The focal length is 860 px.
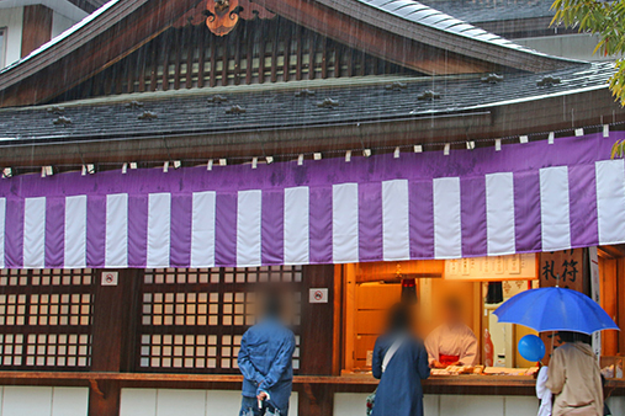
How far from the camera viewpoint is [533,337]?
8.65m

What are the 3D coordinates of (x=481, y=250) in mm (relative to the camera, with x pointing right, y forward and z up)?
(1892, 9520, -477)

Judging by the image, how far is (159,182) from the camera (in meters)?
11.2

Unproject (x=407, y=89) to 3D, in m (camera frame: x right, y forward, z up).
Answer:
(1.25, 11.26, 1.57)

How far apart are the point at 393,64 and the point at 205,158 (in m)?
3.06

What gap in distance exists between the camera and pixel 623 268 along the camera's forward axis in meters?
13.3

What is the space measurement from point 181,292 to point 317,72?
3.66m

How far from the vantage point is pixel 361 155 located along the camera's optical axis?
10.3 m

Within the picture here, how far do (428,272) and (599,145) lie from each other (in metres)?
5.76

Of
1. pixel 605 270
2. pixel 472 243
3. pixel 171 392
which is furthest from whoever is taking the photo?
pixel 605 270

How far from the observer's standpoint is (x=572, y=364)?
8.35m

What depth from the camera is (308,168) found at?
10602 mm

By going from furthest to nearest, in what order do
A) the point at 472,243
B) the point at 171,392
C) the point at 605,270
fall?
the point at 605,270
the point at 171,392
the point at 472,243

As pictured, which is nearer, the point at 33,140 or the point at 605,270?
the point at 33,140

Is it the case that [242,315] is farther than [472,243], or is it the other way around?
[242,315]

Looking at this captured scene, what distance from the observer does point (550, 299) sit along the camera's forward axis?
855 cm

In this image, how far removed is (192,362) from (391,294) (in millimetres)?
4960

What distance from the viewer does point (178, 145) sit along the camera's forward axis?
1058 centimetres

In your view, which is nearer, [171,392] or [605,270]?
[171,392]

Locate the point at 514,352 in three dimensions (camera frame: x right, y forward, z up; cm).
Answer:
(343, 1442, -246)

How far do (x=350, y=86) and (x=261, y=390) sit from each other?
177 inches

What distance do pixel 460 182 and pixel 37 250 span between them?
5629 millimetres

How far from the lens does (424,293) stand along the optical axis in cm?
1494
